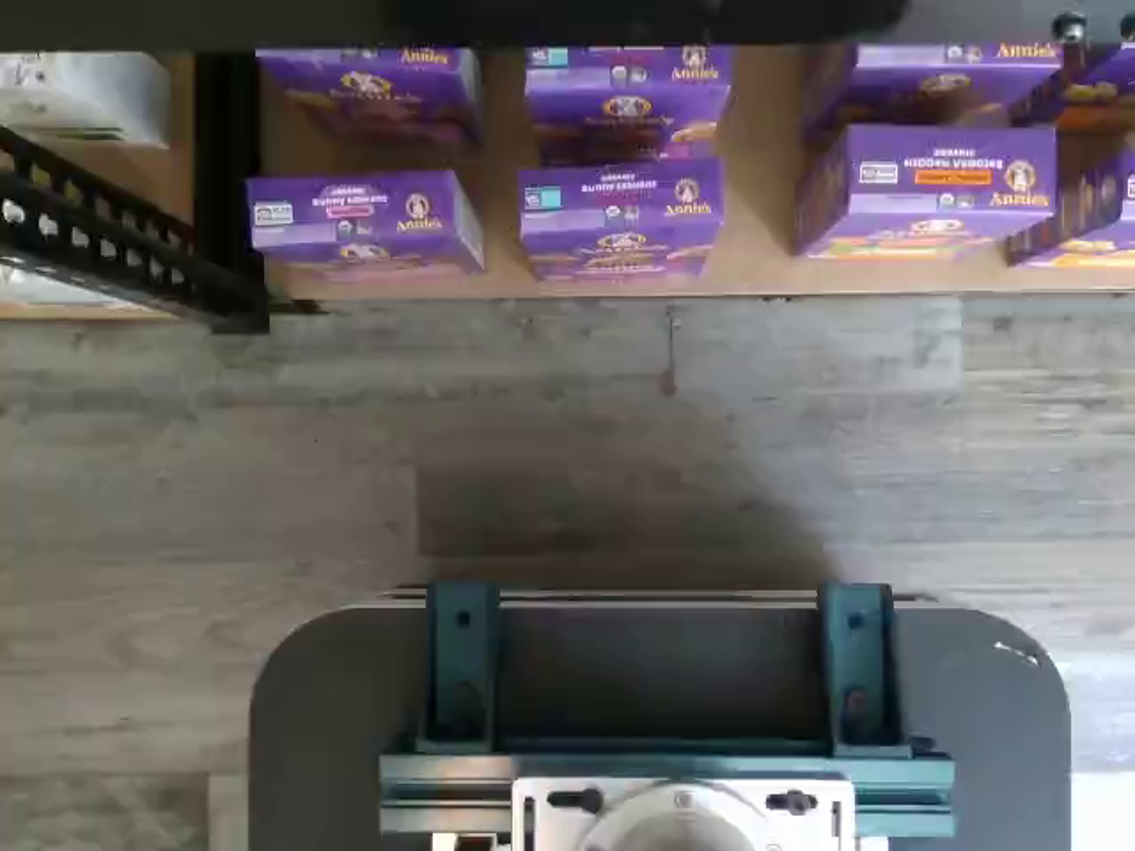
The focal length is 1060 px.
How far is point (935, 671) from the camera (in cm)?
66.0
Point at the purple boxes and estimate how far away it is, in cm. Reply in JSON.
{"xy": [623, 218], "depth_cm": 72.0}
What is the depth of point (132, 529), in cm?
101.5
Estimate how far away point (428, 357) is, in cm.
100.1
